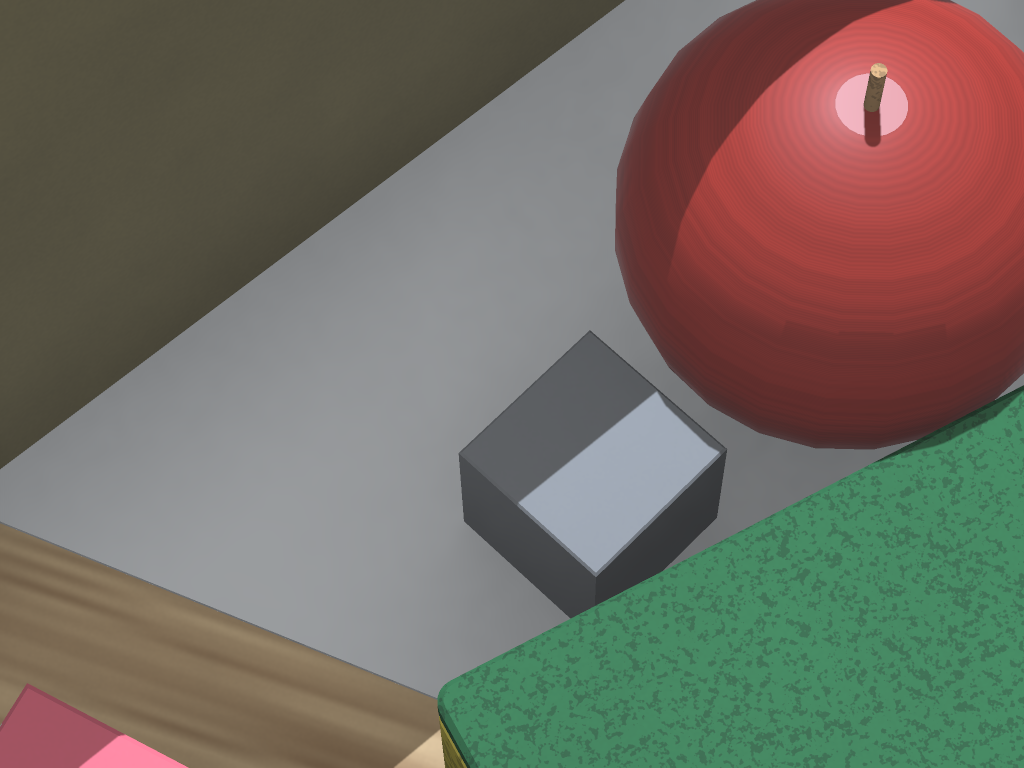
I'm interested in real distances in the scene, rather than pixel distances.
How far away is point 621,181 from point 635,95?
0.060 m

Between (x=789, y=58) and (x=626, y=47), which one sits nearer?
(x=789, y=58)

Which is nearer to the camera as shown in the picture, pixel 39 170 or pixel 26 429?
pixel 39 170

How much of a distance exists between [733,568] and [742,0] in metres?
0.133

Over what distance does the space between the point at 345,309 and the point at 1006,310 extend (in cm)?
12.3

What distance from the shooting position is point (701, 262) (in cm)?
42.0

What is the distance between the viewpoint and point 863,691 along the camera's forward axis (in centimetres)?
41.2

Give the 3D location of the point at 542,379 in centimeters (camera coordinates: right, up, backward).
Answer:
(0.5, 0.1, -44.1)

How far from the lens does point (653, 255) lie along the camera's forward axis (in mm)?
429

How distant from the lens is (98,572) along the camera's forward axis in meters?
0.462

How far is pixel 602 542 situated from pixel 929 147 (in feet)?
0.263

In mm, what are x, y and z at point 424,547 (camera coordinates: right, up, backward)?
(-15, -28, -462)

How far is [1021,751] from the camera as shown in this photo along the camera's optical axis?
1.337ft

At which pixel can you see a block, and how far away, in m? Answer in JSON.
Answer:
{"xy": [591, 479], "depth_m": 0.434}

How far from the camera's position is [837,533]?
1.386ft

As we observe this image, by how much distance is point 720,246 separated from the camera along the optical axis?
41.8cm

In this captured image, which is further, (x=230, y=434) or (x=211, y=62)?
(x=230, y=434)

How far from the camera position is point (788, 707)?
41.1cm
